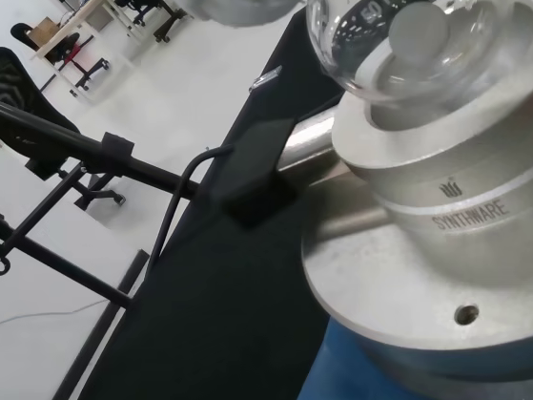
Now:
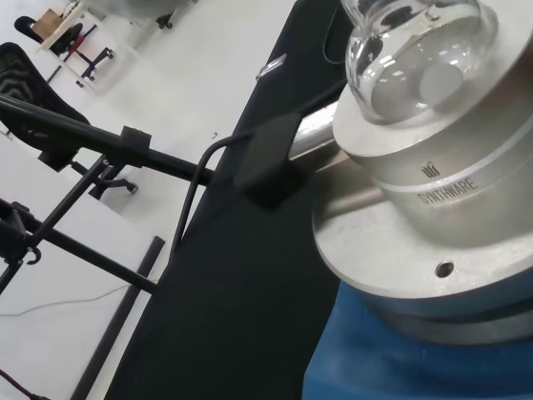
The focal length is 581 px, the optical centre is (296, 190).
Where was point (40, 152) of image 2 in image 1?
[28, 159]
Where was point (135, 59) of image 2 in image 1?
[131, 71]
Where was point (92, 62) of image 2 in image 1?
[86, 72]
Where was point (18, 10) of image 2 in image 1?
[16, 17]
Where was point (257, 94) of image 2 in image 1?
[249, 105]
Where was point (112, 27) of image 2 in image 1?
[109, 38]
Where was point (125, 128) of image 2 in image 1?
[106, 134]
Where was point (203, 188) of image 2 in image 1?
[187, 201]
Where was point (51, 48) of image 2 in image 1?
[46, 56]
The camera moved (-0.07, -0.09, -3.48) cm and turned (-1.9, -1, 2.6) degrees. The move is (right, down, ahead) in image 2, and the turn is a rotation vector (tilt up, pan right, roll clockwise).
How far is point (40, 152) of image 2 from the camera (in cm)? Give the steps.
Same point in image 1: (28, 159)
Lens distortion: small
Without the rotation = (28, 159) rotated by (1.9, 1, -2.6) degrees = (38, 152)
Shift in x = 38 - 40 = -2 px, too small to triangulate
Estimated depth ≈ 323.8 cm
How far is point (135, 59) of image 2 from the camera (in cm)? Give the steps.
Same point in image 1: (131, 71)
Lens distortion: small
Without the rotation = (131, 71) rotated by (1.9, 1, -2.6) degrees = (135, 59)
Shift in x = 135 - 135 = 0 px, too small to triangulate
Estimated depth ≈ 523.3 cm
